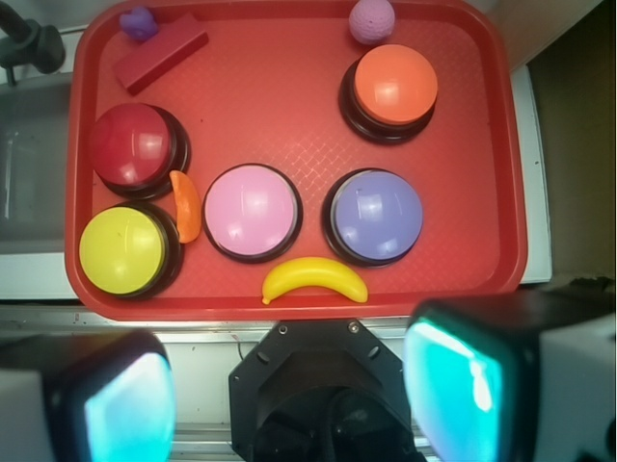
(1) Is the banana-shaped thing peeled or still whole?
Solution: Still whole, not peeled
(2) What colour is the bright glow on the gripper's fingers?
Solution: Cyan, a bright blue-green
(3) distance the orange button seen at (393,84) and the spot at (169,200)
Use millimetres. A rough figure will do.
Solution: 220 mm
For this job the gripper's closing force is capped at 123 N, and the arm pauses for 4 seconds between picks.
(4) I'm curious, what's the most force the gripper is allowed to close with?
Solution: 123 N
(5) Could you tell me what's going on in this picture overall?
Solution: A red tray holds five round, dome-topped buttons in red, yellow, pink, purple and orange. Scattered around them are a yellow banana shape, a small orange carrot-like piece, a red block, a pink ball and a little purple object. The gripper's glowing fingers reach in from the bottom of the view.
